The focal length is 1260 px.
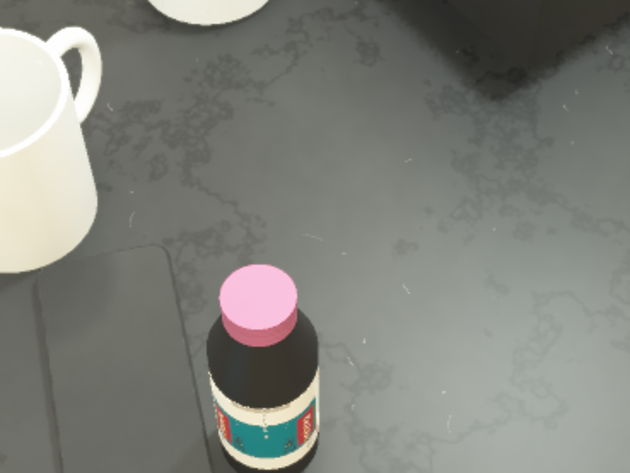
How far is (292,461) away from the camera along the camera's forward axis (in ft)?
1.853

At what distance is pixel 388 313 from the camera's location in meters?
0.629

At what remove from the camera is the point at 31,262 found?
2.102 feet

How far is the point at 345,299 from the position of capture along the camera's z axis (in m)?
0.634

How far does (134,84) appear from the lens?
0.718 m

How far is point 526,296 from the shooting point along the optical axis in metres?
0.635
